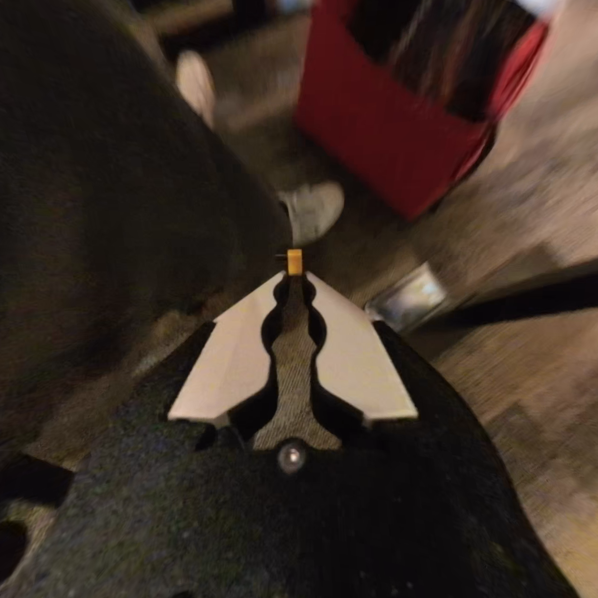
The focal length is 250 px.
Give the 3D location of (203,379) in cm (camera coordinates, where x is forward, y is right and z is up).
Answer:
(7.3, -2.8, -2.3)

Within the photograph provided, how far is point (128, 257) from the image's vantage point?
0.146 metres

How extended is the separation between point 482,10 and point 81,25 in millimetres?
660

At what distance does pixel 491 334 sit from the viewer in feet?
1.997

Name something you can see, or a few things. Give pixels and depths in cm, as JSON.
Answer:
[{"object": "red bin", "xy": [388, 142], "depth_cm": 50.7}, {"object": "carpet", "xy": [517, 372], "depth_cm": 59.3}, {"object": "white shoe", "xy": [312, 213], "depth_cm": 60.3}]

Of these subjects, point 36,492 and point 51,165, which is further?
point 36,492

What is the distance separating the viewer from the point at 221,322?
9.5cm

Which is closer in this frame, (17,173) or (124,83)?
(17,173)

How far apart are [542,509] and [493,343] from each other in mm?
349

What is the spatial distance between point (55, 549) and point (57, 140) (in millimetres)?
134

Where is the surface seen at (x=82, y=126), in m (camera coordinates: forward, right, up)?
(0.109, -0.094, 0.075)

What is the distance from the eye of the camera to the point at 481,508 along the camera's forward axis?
4.7 centimetres

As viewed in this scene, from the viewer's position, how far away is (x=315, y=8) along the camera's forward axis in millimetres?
445

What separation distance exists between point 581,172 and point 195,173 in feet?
3.509

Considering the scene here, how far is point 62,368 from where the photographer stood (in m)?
0.141

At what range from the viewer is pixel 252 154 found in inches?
26.81

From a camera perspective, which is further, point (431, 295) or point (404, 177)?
point (431, 295)

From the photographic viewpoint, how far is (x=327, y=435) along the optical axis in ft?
1.800
